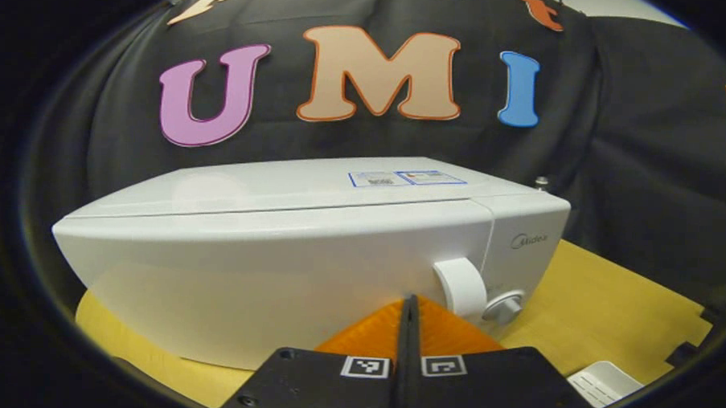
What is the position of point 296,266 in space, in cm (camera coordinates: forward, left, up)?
(11.9, 3.3, -3.4)

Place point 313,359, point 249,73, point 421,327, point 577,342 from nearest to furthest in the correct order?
point 313,359 → point 421,327 → point 577,342 → point 249,73

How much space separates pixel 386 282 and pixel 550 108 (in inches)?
26.76

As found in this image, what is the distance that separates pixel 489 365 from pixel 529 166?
63.8cm

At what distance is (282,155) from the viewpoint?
0.535 metres

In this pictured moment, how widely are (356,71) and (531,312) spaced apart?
0.605 metres

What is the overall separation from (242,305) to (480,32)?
28.95 inches

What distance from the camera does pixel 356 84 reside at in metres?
0.500

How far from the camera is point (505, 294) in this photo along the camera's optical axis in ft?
0.522

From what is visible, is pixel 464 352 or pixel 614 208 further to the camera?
pixel 614 208

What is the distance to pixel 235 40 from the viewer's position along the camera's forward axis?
1.364 feet

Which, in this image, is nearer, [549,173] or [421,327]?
[421,327]

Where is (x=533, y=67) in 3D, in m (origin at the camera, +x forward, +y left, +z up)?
(0.463, -0.421, 0.410)

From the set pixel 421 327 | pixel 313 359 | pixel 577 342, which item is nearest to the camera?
pixel 313 359

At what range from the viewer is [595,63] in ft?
1.311

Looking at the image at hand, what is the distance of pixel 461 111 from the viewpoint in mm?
533

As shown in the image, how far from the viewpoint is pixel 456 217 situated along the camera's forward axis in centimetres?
12.8

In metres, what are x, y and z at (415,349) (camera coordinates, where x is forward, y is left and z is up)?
(0.083, -0.018, -0.064)

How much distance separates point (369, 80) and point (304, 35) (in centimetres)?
19.7

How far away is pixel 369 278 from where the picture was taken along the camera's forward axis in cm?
12.9

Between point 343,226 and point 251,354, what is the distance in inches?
5.64

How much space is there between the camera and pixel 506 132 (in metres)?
0.534

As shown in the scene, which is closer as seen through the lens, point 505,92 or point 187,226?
point 187,226
